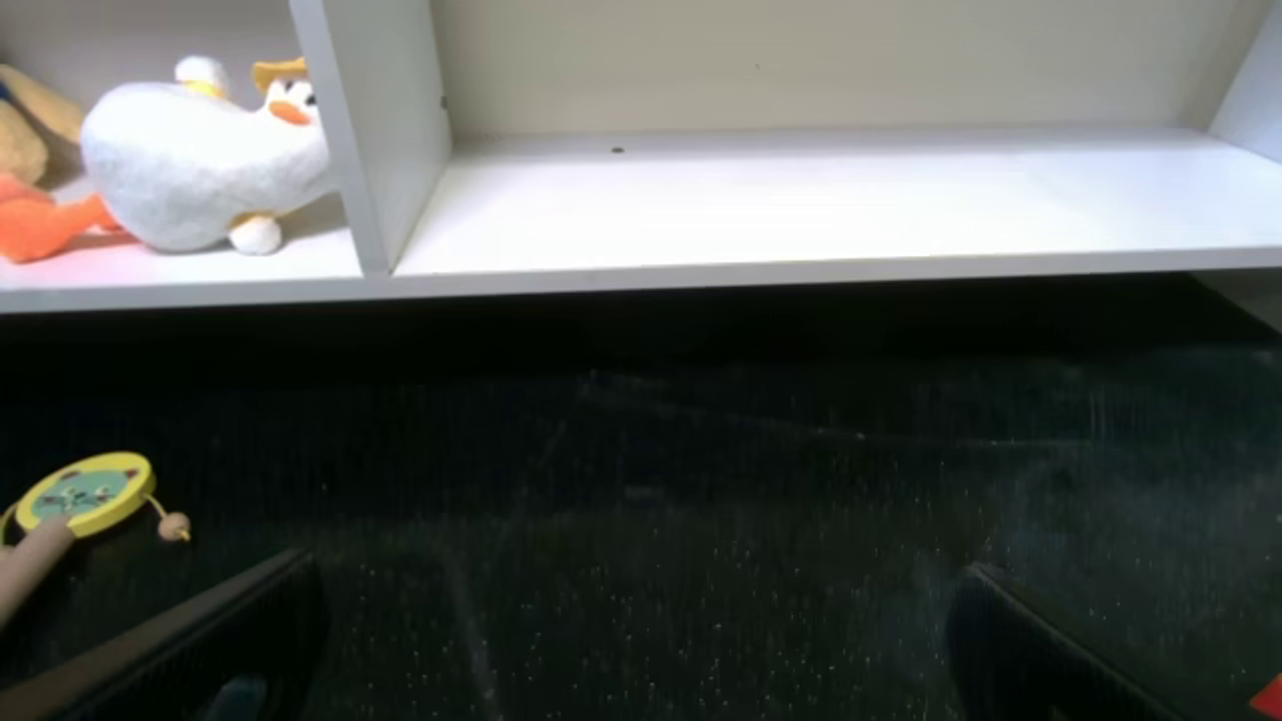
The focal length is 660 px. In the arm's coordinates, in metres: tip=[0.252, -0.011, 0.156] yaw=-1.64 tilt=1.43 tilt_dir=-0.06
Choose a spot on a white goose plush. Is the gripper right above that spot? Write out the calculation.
White goose plush: pixel (201, 165)
Spot straight below the gripper: below the image
Offset right in the image: about -0.196 m
Offset up in the image: about 0.215 m
Image right, in the arm's axes = (cos(yaw), sin(yaw)) = (cos(-1.64), sin(-1.64)) = (-0.069, -0.998)
Image up, in the arm's axes = (-sin(yaw), cos(yaw)) = (0.998, -0.069)
Move = offset right * image right + offset up * image up = -0.196 * (-0.069, -0.998) + 0.215 * (0.998, -0.069) = (0.228, 0.181) m
Target = tip + move = (0.252, -0.011) + (0.228, 0.181) = (0.480, 0.170) m
Length of the move = sqrt(0.228^2 + 0.181^2) = 0.291 m
Lined up (within 0.02 m)? 0.291 >= 0.02, so no
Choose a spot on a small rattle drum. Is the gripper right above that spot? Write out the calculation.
Small rattle drum: pixel (75, 497)
Spot straight below the gripper: below the image
Offset right in the image: about -0.259 m
Offset up in the image: about 0.132 m
Image right, in the arm's axes = (cos(yaw), sin(yaw)) = (cos(-1.64), sin(-1.64)) = (-0.069, -0.998)
Image up, in the arm's axes = (-sin(yaw), cos(yaw)) = (0.998, -0.069)
Move = offset right * image right + offset up * image up = -0.259 * (-0.069, -0.998) + 0.132 * (0.998, -0.069) = (0.150, 0.249) m
Target = tip + move = (0.252, -0.011) + (0.150, 0.249) = (0.402, 0.238) m
Length of the move = sqrt(0.150^2 + 0.249^2) = 0.291 m
Lined up (within 0.02 m)? 0.291 >= 0.02, so no
